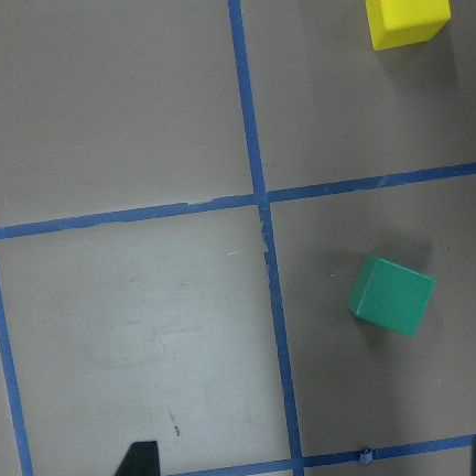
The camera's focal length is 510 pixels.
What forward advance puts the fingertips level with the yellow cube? 23.9 centimeters.
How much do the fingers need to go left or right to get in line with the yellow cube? Right by 8.2 centimeters.
